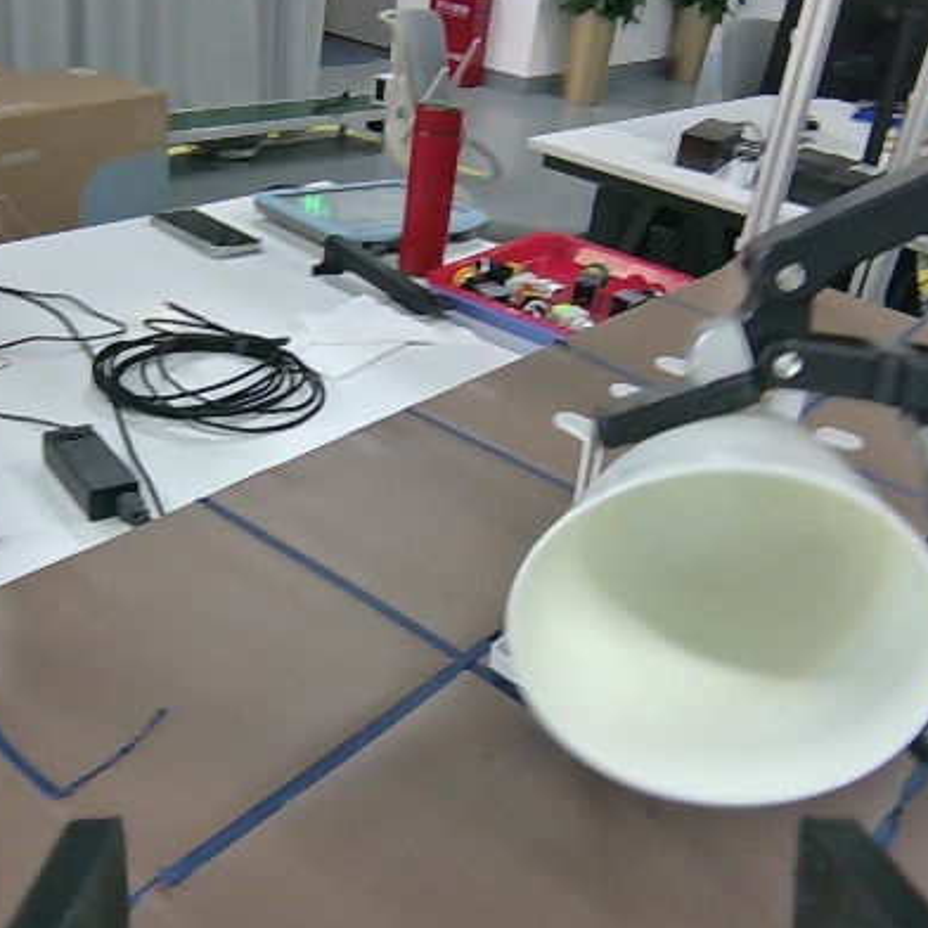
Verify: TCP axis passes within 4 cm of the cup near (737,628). No
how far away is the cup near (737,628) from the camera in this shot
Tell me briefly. Around 30.7 cm.
